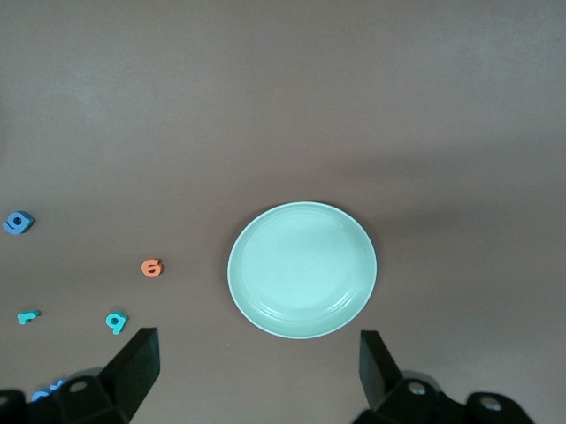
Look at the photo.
### Between the point at column 425, row 328 and the point at column 242, row 42, which is further from where the shot was taken?
the point at column 425, row 328

### At what distance from the camera does the point at column 302, row 298 appear?
around 48.7 cm

### What's the camera depth reading for the point at column 459, row 96?
around 42.2 cm

